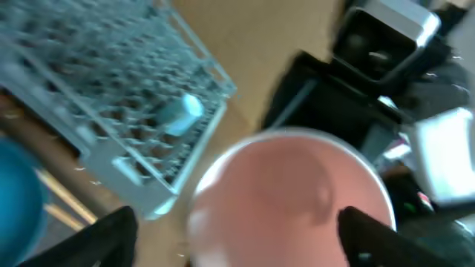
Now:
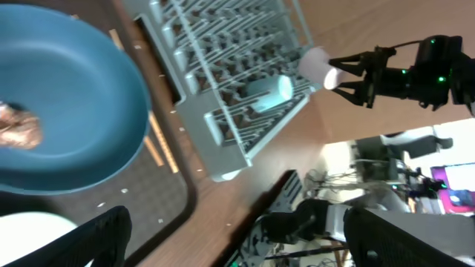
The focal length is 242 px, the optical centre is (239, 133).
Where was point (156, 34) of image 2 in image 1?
[29, 97]
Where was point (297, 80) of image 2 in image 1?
[209, 91]
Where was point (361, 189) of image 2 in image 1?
hidden
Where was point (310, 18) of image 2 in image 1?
[202, 30]
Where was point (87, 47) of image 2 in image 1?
out of view
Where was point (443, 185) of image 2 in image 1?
hidden
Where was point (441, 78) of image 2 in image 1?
moved
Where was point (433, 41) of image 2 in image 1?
moved
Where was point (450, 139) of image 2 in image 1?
hidden
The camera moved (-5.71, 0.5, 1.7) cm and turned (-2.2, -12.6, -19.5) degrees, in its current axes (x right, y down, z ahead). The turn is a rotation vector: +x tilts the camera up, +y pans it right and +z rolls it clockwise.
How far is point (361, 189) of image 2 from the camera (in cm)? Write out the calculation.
Match in image 1: hidden, so can't triangulate
Estimated depth ≈ 283.2 cm
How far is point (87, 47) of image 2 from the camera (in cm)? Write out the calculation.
Match in image 1: out of view, so can't triangulate
Estimated depth ≈ 30.7 cm
